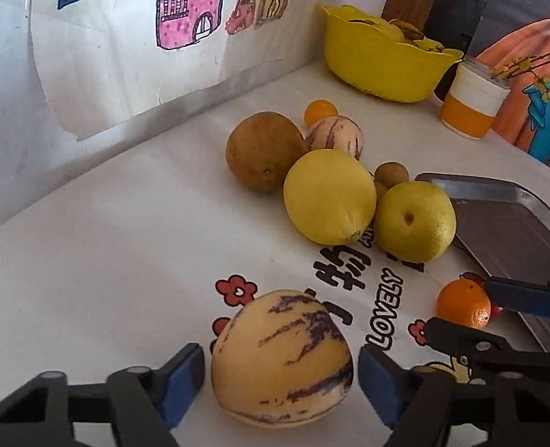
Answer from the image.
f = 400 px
Compute the norm of the vector from the pale striped melon at column 281, row 358 to pixel column 104, row 177.
6.5 in
Compute the norm of the vector from pixel column 409, row 339 to pixel column 154, row 4.
10.0 in
Compute the norm of the vector from pixel column 228, row 88 to pixel column 44, row 280.
10.6 in
Compute the norm of the vector from pixel column 369, row 124 to pixel column 411, row 361.
12.2 in
In this picture, how far from the camera is the pale striped melon at column 281, row 358?
4.7 in
How much distance separates the camera from pixel column 154, row 4?
8.5 in
Depth ordering question: pixel column 369, row 124 in front of pixel column 104, row 177 relative to the camera? True or false?
False
